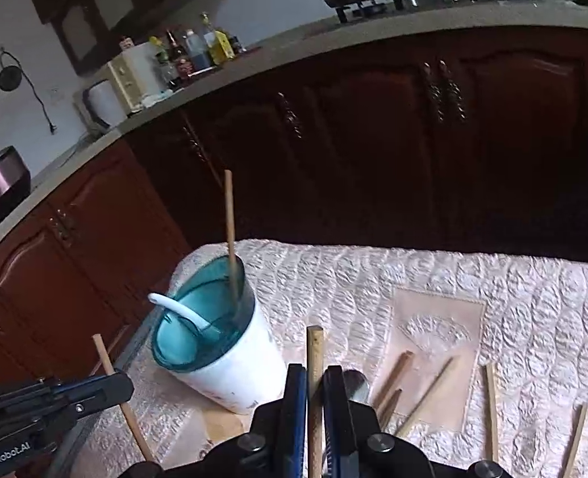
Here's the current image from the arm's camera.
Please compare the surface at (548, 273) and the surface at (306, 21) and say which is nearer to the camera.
surface at (548, 273)
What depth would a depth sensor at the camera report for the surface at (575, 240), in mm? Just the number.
756
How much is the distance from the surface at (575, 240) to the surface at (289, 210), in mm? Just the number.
934
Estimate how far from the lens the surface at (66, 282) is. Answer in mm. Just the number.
1108
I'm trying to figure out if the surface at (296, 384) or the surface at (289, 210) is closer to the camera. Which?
surface at (296, 384)
